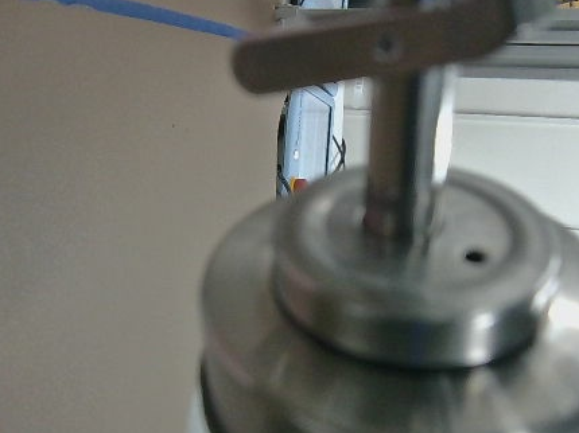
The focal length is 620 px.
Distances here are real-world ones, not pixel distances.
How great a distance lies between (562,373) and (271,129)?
533mm

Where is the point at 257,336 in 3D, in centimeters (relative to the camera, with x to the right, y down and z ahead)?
(-0.7, 2.5, 13.1)

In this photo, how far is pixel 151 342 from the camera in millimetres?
446

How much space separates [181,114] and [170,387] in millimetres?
207

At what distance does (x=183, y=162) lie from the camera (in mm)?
466

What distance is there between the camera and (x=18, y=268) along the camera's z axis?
31.4cm

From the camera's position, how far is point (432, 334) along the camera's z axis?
0.388ft

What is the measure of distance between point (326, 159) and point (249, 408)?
3.285 ft

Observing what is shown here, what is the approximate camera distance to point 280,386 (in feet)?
0.399

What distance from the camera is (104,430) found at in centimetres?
39.9

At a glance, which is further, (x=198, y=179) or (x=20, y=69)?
(x=198, y=179)

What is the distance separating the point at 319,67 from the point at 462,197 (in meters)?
0.050

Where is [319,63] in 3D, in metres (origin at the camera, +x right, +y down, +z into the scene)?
(0.006, -0.031, 0.125)

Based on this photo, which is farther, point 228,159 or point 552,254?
point 228,159

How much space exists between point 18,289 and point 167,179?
15.3 centimetres

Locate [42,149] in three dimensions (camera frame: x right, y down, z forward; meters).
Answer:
(-0.126, -0.034, 0.323)

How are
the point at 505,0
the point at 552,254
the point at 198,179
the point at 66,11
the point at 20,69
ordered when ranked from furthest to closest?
the point at 198,179 → the point at 66,11 → the point at 20,69 → the point at 552,254 → the point at 505,0

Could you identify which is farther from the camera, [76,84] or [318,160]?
[318,160]

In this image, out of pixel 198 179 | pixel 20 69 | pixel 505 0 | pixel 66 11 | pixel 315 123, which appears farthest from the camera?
pixel 315 123

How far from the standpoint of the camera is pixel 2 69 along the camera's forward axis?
29.3cm

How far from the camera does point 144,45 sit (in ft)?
1.322

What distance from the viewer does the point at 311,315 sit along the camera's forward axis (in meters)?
0.128

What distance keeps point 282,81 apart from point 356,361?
59mm
